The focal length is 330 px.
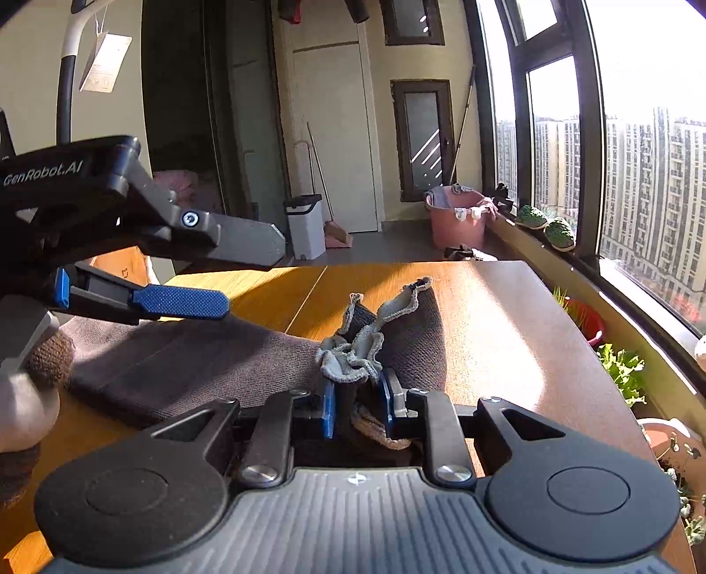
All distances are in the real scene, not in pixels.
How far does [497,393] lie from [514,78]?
77.35 inches

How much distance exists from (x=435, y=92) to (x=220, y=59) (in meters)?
1.601

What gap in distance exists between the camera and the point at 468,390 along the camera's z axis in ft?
0.661

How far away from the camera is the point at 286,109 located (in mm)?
2186

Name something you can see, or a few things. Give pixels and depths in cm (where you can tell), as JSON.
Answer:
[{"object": "knit sleeve", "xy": [49, 358]}, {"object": "pink tub", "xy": [451, 218], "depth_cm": 185.2}, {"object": "large window", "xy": [640, 177]}, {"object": "white bin", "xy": [305, 230], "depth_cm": 199.1}, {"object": "dark knit garment", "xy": [185, 358]}, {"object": "wooden table", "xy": [508, 336], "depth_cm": 25.1}]

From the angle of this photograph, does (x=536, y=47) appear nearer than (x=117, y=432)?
No

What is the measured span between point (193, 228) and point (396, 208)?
2.582 metres

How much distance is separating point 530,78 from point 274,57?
73.16 inches

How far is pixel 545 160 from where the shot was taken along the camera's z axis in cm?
145.1

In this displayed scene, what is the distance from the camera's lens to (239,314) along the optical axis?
0.337 meters

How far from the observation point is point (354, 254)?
83.37 inches

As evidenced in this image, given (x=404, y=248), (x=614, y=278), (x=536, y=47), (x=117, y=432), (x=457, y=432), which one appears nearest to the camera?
(x=457, y=432)

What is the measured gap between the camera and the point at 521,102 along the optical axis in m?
1.457

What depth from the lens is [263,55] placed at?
1.927 m

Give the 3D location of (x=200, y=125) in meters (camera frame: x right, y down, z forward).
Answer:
(-0.820, -0.901, 1.393)

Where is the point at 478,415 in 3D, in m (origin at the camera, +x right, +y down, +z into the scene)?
(0.034, 0.033, 0.085)

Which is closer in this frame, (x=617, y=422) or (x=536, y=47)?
(x=617, y=422)

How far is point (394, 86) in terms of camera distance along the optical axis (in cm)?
211.9
